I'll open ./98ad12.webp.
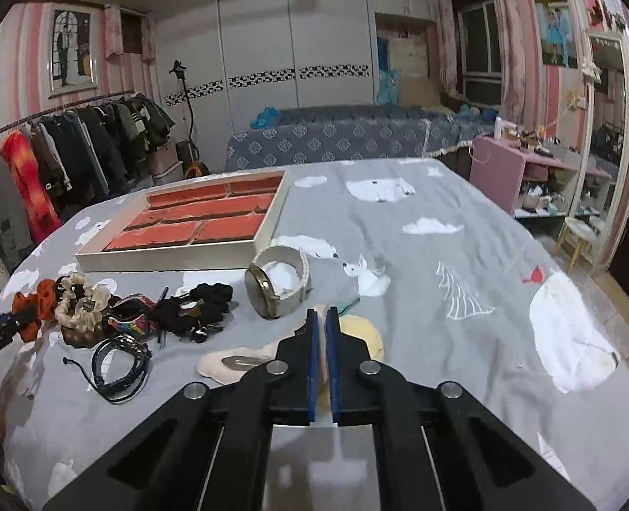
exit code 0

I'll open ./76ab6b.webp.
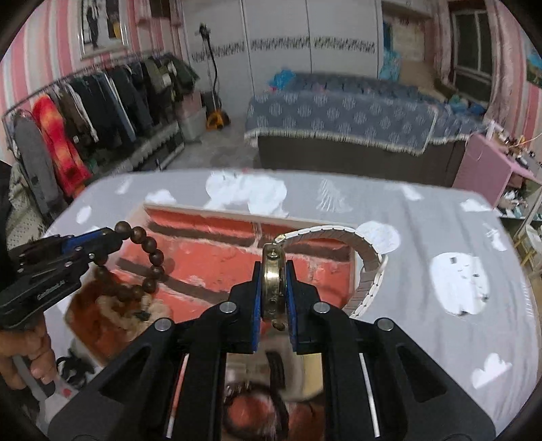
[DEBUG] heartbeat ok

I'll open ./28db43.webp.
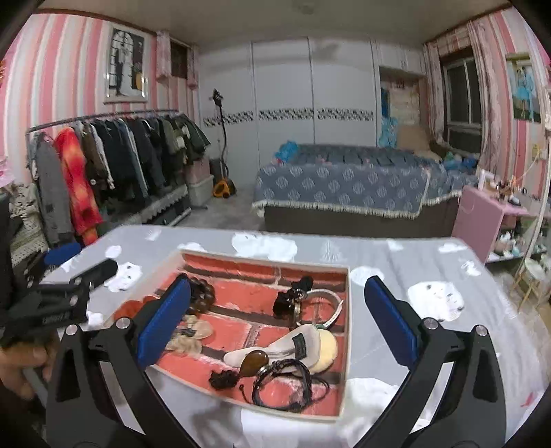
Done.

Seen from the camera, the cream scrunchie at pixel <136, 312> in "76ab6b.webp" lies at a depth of 0.18 m.
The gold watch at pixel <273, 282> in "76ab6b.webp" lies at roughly 0.10 m from the camera.
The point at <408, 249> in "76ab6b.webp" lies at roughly 0.22 m from the camera.
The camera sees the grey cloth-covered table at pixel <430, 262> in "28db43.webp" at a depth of 0.33 m.
